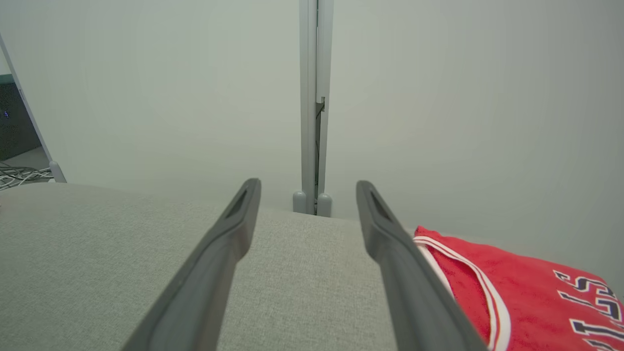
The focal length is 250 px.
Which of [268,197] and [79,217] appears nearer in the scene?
[79,217]

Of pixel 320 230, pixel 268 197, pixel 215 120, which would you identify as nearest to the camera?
pixel 320 230

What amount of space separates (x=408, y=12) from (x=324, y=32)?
16.2 centimetres

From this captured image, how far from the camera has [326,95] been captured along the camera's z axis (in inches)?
21.50

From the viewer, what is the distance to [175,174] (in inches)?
29.50

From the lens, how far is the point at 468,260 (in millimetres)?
260

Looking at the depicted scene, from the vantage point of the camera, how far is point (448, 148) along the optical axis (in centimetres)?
53.5

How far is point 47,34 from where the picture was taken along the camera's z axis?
631mm

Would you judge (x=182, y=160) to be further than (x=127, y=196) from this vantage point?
Yes

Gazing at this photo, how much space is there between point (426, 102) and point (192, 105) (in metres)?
0.57

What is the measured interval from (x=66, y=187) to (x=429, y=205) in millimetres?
807

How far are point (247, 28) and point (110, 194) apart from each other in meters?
0.44

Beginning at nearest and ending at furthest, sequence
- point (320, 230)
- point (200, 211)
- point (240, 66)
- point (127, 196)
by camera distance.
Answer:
point (320, 230) → point (200, 211) → point (127, 196) → point (240, 66)

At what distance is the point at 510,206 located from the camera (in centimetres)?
55.7

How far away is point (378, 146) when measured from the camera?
1.867 ft

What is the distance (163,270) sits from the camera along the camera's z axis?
266 millimetres

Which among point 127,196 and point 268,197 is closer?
point 127,196

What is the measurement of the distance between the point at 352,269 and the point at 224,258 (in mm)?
234

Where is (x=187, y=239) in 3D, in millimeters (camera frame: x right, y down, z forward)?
(-164, 84, 316)

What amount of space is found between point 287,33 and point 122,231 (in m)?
0.47

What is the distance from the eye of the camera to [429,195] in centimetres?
59.1

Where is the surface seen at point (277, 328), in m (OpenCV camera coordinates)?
(-0.030, 0.135, 0.212)

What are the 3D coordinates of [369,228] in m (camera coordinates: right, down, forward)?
(0.020, 0.018, 0.084)
